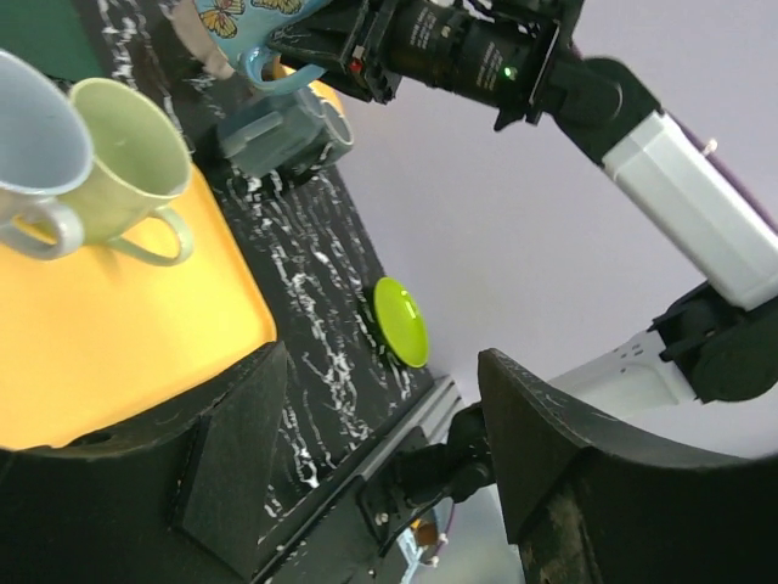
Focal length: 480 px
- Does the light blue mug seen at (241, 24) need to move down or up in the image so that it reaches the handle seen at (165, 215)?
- Down
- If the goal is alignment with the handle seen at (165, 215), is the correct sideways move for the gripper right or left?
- Left
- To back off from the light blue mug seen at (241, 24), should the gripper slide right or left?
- Right
